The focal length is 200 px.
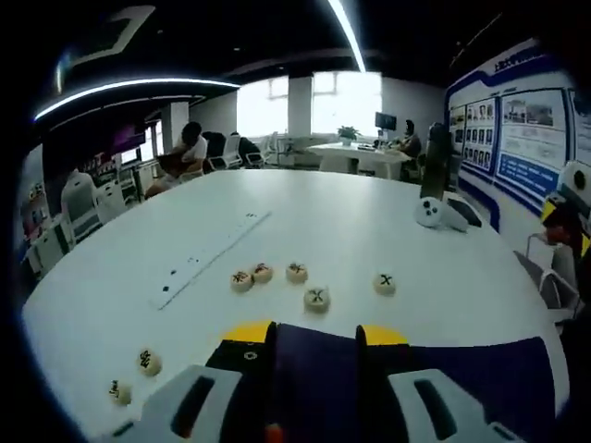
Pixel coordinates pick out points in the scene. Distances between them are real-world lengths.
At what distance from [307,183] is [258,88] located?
5.18m

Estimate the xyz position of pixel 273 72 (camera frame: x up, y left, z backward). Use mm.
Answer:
(3771, 637, -3849)

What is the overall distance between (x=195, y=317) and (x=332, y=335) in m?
0.14

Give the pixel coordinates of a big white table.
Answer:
(305, 216)

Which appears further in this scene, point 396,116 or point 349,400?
point 396,116

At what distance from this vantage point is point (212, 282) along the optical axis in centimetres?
22.3

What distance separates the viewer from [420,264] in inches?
9.15

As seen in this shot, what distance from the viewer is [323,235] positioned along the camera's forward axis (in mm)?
319

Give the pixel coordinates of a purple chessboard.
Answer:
(444,369)

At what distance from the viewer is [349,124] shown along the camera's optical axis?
400.8 centimetres

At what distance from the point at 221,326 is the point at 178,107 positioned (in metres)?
6.78

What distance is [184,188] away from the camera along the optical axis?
27.79 inches

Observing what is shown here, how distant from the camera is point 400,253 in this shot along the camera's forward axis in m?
0.26

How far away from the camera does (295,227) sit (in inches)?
13.63

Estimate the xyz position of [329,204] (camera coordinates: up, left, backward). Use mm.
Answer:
(39, -79, -447)

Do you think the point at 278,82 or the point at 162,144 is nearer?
the point at 278,82

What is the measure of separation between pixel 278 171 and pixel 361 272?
671mm

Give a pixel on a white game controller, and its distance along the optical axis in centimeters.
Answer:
[437,215], 31.9 centimeters

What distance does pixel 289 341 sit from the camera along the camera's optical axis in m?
0.15

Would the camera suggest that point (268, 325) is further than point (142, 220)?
No
